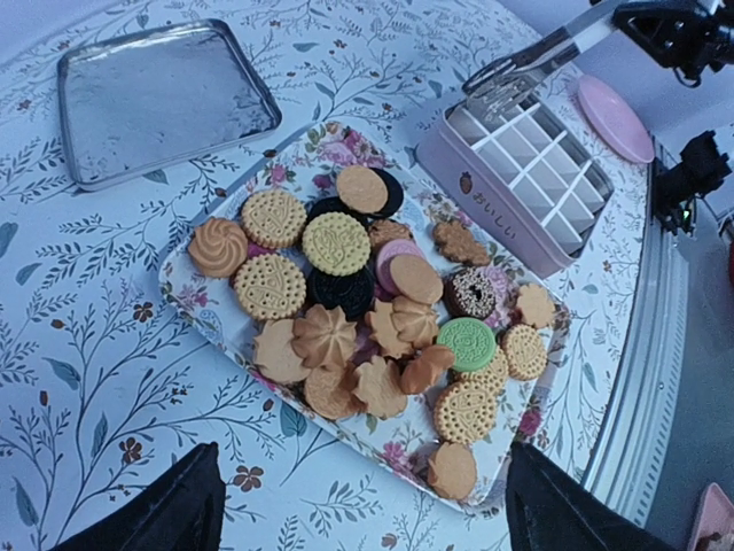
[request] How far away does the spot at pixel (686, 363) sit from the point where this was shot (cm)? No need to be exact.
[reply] Looks like 41 centimeters.
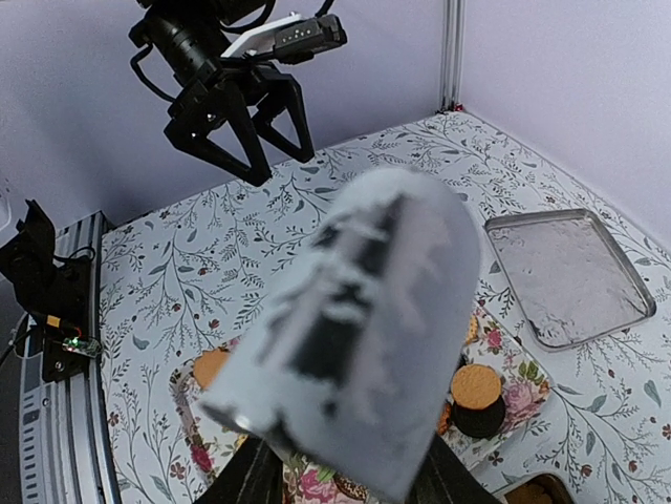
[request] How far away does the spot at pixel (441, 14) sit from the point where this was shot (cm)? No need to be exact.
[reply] Looks like 57 centimeters.
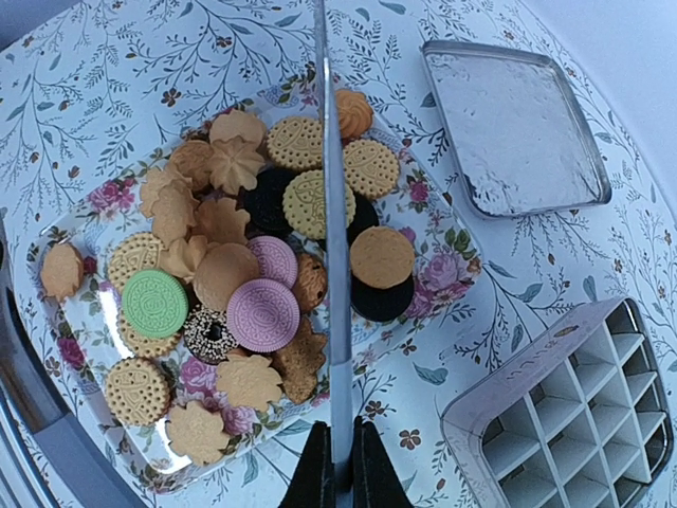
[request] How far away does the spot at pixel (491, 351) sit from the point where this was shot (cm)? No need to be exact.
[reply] Looks like 25 centimeters.
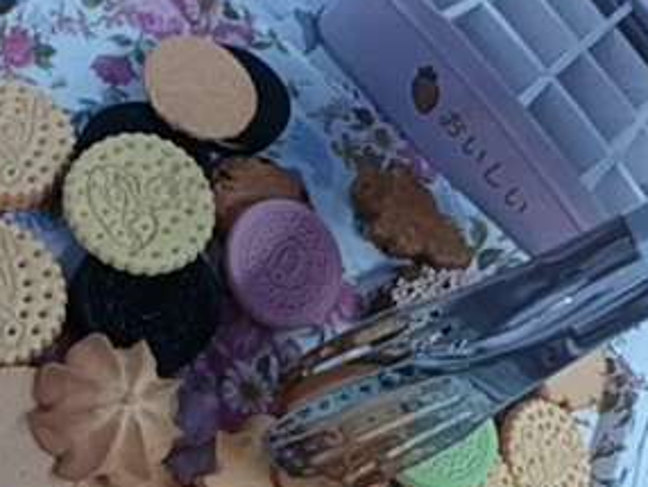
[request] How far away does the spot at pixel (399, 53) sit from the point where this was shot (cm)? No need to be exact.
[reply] Looks like 32 centimeters.
